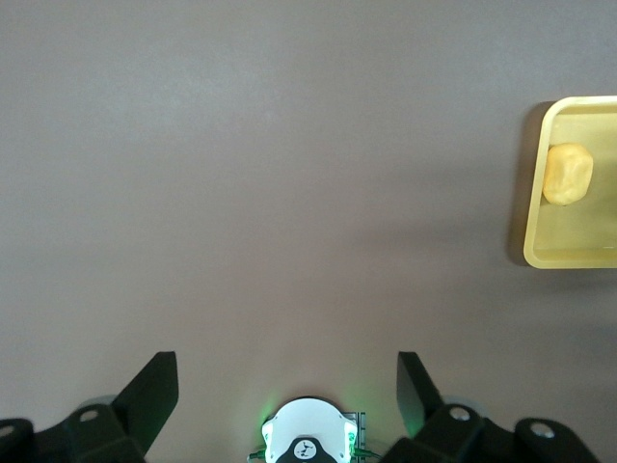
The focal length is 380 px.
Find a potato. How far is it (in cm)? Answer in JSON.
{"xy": [569, 171], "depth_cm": 53.0}
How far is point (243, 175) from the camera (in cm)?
58.9
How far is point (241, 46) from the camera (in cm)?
53.7
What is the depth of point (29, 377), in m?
0.71
